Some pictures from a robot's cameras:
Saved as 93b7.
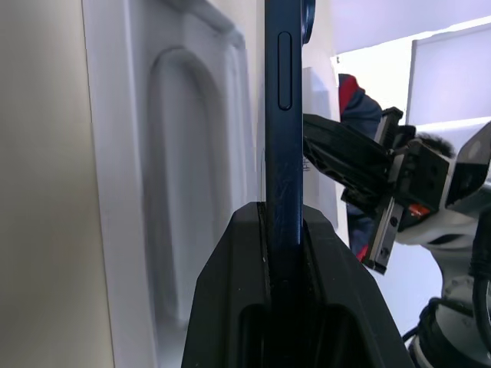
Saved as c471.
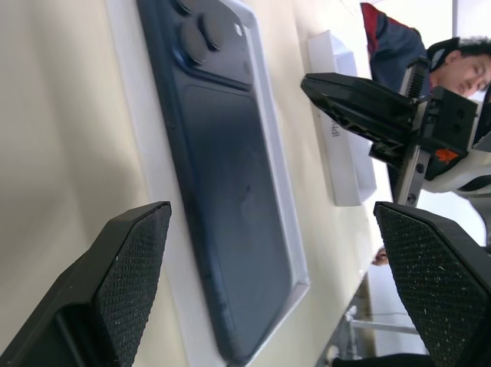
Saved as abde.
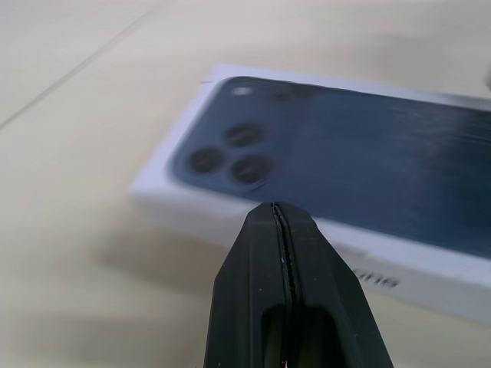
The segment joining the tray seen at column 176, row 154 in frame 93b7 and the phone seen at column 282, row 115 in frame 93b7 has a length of 8 centimeters.
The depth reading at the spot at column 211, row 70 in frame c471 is 15 centimeters.
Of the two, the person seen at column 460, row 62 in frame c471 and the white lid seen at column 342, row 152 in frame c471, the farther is the person.
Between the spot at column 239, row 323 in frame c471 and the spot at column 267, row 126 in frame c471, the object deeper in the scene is the spot at column 267, row 126 in frame c471.
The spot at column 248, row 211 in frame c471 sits 17 centimeters from the camera.
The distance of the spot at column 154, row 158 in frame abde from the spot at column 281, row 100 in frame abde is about 6 centimeters.
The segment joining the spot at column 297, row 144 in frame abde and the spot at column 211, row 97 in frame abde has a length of 5 centimeters.
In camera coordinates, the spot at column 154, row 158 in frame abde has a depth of 13 centimeters.
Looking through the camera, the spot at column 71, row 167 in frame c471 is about 10 centimeters away.
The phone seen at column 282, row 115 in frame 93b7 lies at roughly 7 centimeters from the camera.
